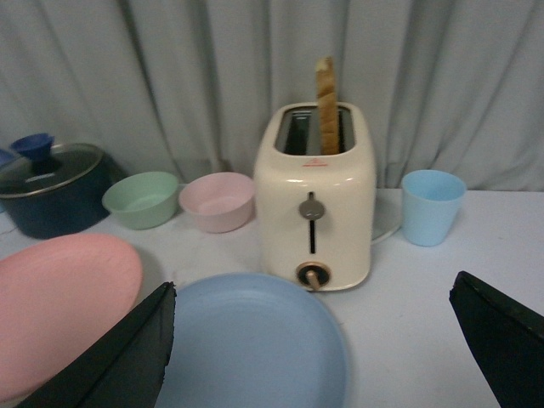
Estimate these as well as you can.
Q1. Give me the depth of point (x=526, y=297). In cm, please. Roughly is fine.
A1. 38 cm.

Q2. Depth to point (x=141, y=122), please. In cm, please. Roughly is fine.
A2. 55 cm.

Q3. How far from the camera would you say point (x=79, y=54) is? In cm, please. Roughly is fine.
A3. 48 cm.

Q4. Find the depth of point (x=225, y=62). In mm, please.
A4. 456 mm.

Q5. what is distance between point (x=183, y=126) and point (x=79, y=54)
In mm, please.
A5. 172 mm.

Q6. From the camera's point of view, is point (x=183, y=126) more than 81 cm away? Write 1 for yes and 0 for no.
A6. 0

